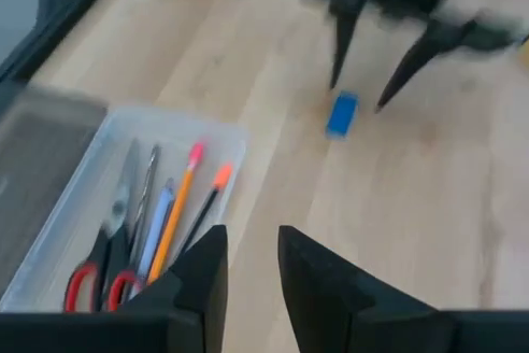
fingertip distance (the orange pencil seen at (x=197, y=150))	22.4 centimeters
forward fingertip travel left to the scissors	15.0 centimeters
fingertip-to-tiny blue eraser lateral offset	right 11.4 centimeters
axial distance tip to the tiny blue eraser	26.5 centimeters
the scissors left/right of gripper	left
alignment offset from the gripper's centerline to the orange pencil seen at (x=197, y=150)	left 3.5 centimeters / down 2.8 centimeters
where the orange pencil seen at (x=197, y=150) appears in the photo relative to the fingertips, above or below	above
